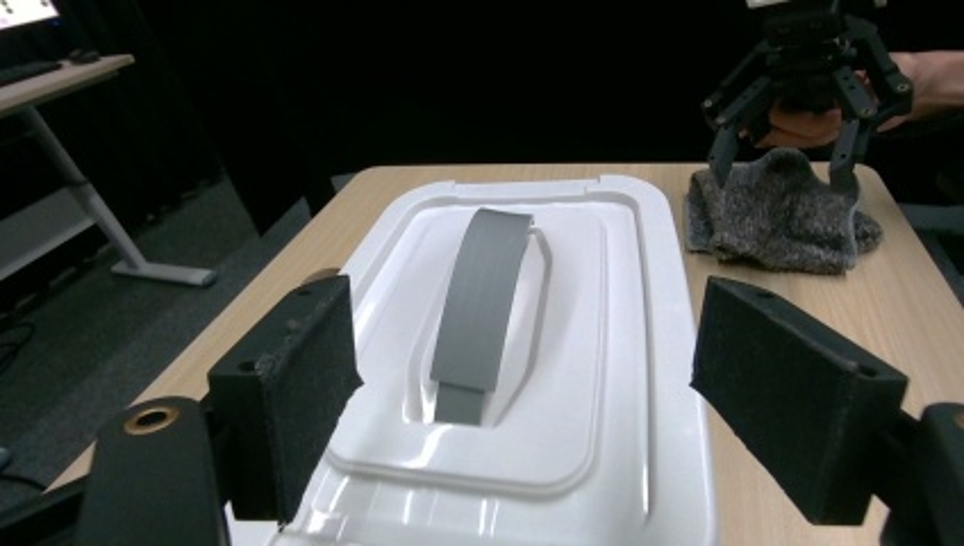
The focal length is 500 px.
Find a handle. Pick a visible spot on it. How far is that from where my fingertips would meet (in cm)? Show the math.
Where the fingertips would meet: pixel (524, 305), depth: about 11.4 cm
Handle: pixel (483, 283), depth: about 18.4 cm
Forward = object depth - fingertip depth = 18.4 - 11.4 = 7.0 cm
Right of the fingertips: about -0.9 cm
Down from the fingertips: about -0.4 cm
Total distance = sqrt(forward^2 + right^2 + down^2) = sqrt(7.0^2 + (-0.9)^2 + (-0.4)^2) = 7.1 cm
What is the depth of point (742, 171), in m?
0.47
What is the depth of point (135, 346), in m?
1.55
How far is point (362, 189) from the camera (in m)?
0.64
